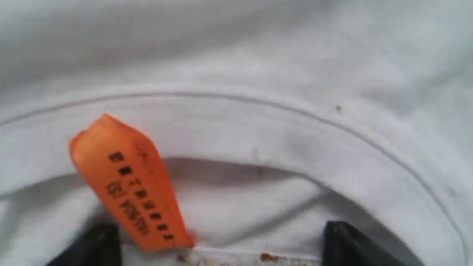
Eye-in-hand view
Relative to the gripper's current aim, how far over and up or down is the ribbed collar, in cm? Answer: right: 1.5 centimeters, up: 4.0 centimeters
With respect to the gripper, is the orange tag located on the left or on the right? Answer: left
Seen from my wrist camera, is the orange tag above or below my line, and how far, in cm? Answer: up: 2.9 centimeters
